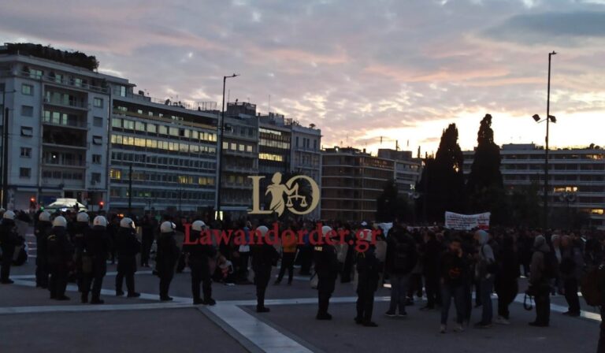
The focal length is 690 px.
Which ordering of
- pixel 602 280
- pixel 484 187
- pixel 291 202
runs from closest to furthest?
pixel 602 280, pixel 291 202, pixel 484 187

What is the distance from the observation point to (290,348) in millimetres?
10336

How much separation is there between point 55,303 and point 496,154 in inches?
2537

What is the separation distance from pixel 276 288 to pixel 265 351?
8.39 m

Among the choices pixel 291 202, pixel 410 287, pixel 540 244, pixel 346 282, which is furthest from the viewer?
pixel 291 202

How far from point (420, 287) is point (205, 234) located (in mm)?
5595

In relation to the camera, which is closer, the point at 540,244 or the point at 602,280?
the point at 602,280

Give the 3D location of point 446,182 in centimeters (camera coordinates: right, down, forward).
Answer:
(1579, 65, 7619)

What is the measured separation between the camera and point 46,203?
7456cm

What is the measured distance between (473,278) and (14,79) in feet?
228

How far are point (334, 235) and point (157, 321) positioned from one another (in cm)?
402

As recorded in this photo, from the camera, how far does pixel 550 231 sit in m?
29.0

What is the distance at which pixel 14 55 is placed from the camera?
2928 inches

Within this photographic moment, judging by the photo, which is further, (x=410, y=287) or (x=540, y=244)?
(x=410, y=287)

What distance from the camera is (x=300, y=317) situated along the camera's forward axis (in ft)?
44.3

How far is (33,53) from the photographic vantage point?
261 ft

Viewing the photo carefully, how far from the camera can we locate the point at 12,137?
73000 millimetres

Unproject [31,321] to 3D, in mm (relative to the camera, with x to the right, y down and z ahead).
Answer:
(-4721, 2528, 12070)

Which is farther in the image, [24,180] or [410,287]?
[24,180]

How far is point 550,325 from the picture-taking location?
13578mm

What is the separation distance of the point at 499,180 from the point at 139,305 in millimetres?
63807

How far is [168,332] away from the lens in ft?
37.5

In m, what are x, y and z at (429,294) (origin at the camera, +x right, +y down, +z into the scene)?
(2.78, 2.58, 15.18)
